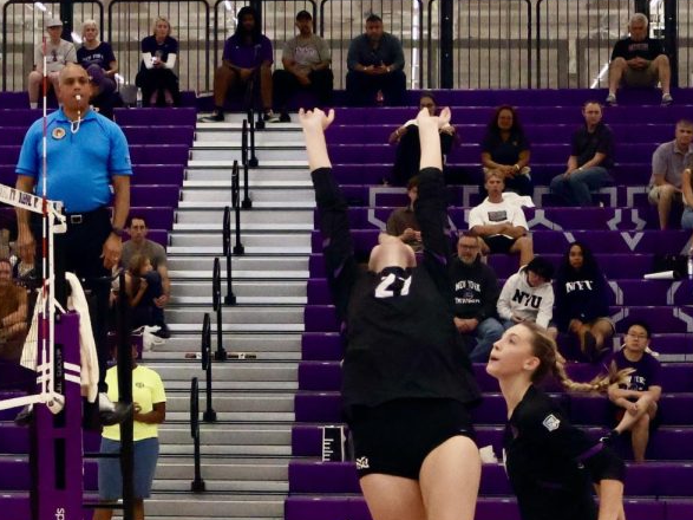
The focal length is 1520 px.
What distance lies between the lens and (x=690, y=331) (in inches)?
528

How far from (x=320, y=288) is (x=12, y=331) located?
25.2ft

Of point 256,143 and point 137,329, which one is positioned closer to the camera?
point 137,329

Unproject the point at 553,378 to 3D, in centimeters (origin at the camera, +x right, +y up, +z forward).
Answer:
(172, -99, 1258)

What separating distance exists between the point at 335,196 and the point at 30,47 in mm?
19561

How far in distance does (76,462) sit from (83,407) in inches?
17.2

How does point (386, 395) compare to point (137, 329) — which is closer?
point (386, 395)

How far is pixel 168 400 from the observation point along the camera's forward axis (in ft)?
43.9

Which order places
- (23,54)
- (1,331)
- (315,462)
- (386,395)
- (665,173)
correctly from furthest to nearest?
(23,54) → (665,173) → (315,462) → (1,331) → (386,395)

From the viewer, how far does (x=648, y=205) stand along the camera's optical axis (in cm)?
1550

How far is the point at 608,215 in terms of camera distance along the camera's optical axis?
15252 millimetres

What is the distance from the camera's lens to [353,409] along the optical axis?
15.3 ft

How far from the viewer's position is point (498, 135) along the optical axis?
1563 centimetres

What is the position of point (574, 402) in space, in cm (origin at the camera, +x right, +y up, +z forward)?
(186, -116, 1233)

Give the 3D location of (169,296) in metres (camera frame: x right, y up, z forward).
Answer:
(-1.67, -0.34, 14.37)

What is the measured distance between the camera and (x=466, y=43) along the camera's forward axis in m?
22.8

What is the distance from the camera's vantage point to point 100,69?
16092 millimetres

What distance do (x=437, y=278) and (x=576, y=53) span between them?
18377 millimetres

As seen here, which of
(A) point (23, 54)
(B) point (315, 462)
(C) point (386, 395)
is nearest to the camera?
(C) point (386, 395)

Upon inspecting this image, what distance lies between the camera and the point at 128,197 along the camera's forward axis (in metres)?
7.83

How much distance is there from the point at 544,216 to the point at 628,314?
6.54 feet

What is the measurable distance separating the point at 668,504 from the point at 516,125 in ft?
17.4

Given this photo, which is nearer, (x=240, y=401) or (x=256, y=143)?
(x=240, y=401)
